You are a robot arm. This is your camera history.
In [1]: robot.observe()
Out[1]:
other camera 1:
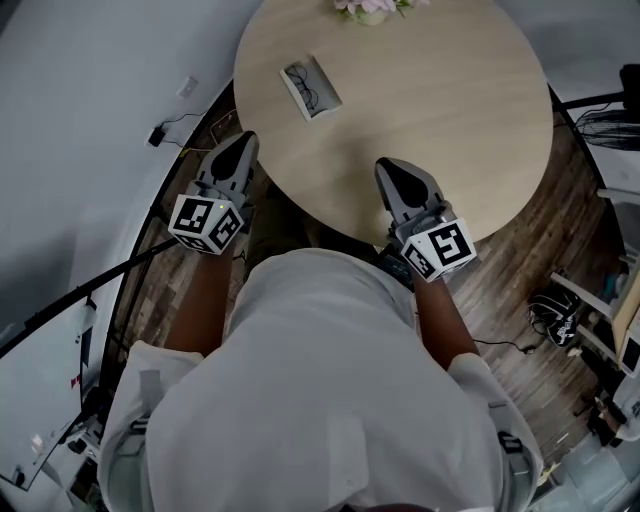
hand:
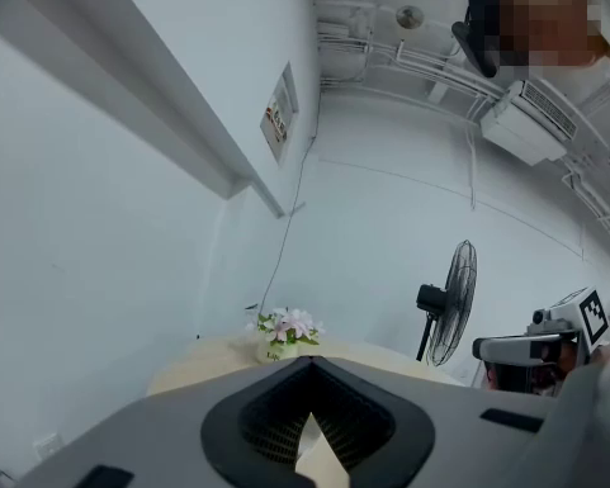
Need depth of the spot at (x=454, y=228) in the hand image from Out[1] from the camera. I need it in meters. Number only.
1.59

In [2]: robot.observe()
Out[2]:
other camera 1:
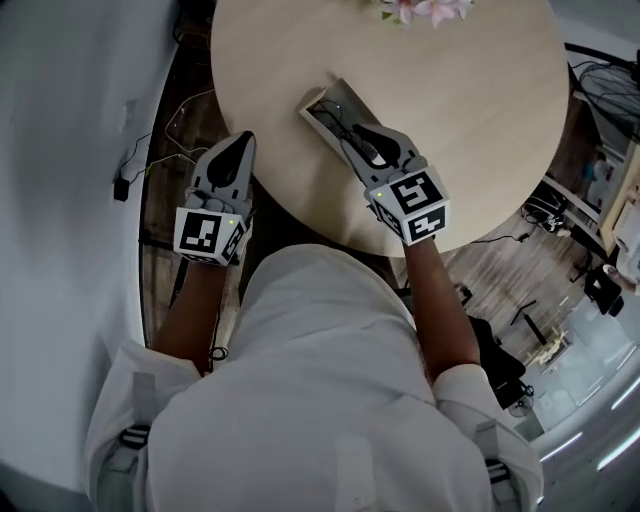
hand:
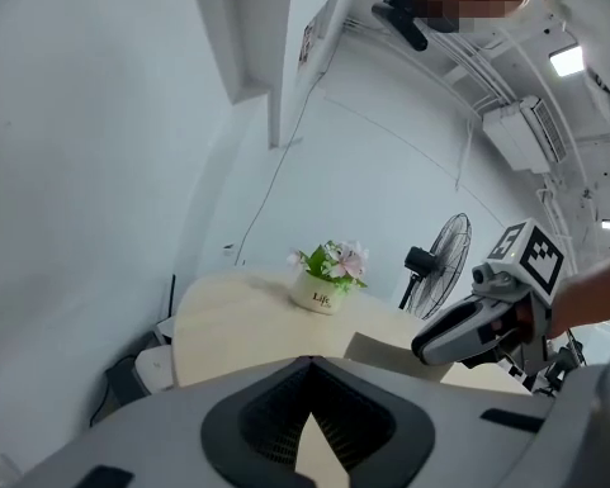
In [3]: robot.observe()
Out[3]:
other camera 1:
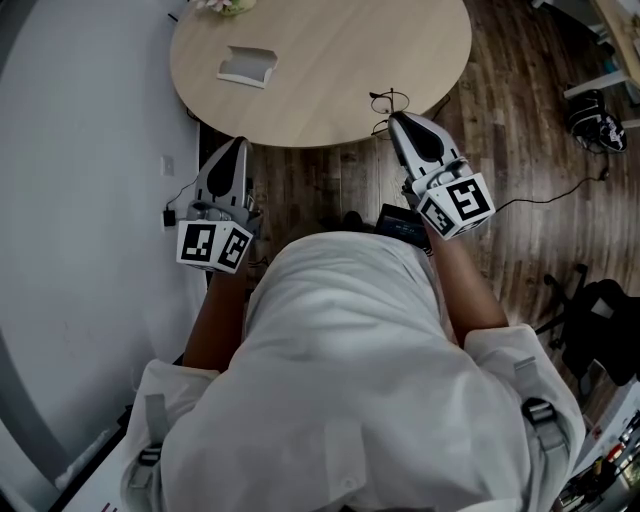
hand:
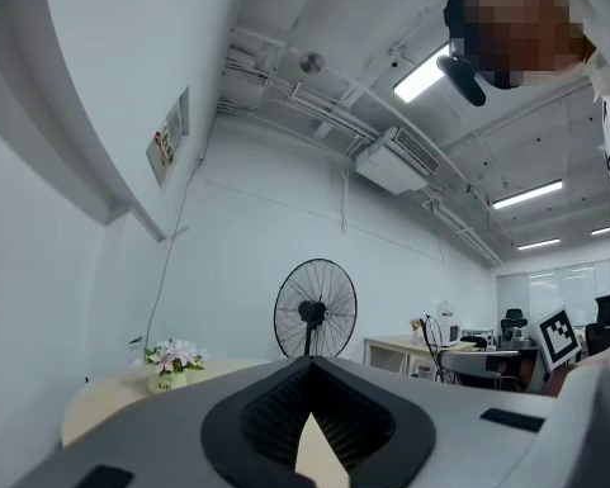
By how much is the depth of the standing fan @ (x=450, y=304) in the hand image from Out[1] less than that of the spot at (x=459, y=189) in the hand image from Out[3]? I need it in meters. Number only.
2.19

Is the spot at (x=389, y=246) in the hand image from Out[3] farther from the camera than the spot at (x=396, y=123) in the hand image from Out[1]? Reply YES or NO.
YES

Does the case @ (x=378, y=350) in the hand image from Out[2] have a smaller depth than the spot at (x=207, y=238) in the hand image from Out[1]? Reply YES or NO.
YES

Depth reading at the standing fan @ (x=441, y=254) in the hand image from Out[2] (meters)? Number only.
1.06

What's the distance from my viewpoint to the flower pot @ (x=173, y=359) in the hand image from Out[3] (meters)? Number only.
0.43

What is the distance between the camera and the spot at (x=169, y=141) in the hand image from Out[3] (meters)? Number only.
1.06

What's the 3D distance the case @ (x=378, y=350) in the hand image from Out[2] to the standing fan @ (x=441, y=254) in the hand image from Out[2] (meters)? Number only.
1.14

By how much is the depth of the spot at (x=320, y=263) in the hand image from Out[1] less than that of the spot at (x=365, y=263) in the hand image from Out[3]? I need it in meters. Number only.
0.77

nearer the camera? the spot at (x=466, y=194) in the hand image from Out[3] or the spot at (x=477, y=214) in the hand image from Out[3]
spot at (x=466, y=194) in the hand image from Out[3]

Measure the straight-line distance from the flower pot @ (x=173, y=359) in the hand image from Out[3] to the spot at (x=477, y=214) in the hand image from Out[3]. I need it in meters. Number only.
5.72

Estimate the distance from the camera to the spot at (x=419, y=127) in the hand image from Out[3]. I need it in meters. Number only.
2.21

